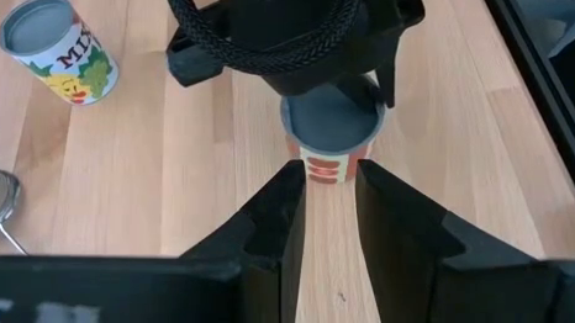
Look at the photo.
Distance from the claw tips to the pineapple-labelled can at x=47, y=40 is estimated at 311 mm.
